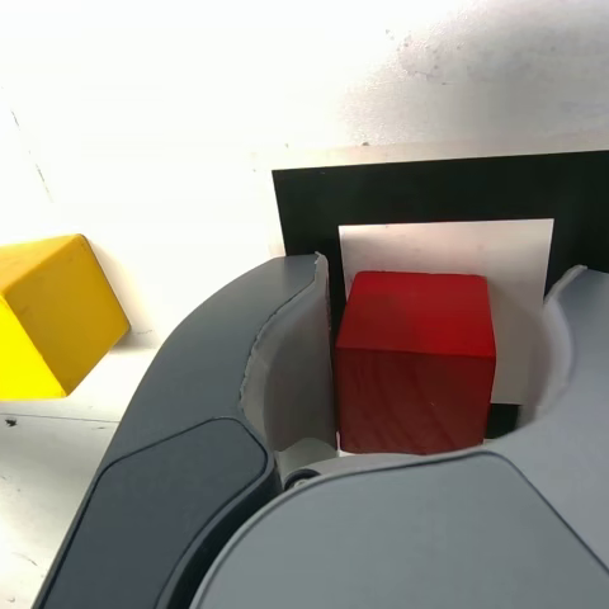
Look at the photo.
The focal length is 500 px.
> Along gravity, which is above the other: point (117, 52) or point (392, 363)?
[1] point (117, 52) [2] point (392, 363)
2
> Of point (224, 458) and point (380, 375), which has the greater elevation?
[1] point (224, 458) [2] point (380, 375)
1
